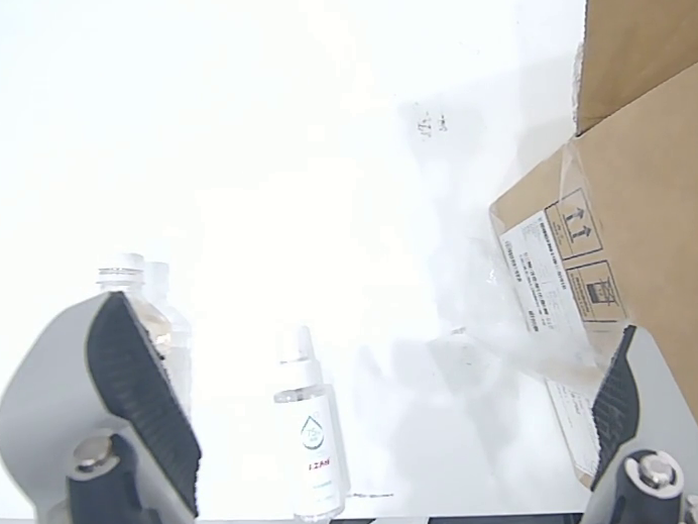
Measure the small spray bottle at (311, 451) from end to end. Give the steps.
Physical size ≈ 13.7 cm
Endpoints: (289, 329), (324, 519)
Apparent size = √((324 − 289)² + (519 − 329)²) = 193 px
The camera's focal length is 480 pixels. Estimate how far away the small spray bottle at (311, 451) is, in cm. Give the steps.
Depth = focal length × physical size / apparent size = 480 × 13.7 / 193 = 34.1 cm
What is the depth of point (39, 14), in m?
0.37
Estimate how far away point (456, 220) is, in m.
0.39
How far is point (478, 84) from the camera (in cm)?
39.2
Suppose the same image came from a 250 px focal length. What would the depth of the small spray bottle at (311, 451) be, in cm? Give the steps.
Depth = focal length × physical size / apparent size = 250 × 13.7 / 193 = 17.7 cm
